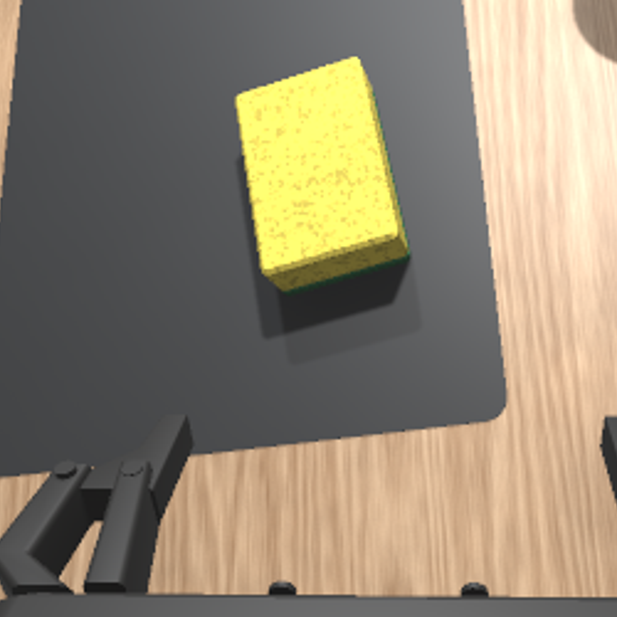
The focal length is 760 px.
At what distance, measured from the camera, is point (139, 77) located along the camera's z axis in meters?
0.451

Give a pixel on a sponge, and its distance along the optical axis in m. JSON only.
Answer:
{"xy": [319, 178], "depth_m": 0.352}

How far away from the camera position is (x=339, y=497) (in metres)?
0.332

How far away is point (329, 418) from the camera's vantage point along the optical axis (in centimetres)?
34.5

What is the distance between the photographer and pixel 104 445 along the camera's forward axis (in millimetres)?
381

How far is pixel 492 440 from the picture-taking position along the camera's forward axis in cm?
31.6

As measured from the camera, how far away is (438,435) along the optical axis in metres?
0.325
